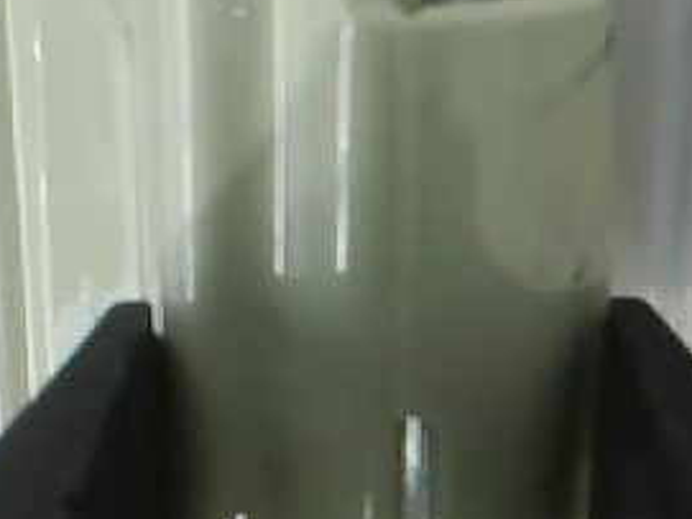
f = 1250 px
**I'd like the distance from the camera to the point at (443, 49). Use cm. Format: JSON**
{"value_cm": 8.8}

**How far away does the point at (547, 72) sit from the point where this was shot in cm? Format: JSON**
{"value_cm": 9.2}

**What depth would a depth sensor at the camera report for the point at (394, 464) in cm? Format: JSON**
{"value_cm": 10.1}

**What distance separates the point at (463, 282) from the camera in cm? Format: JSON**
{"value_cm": 9.6}

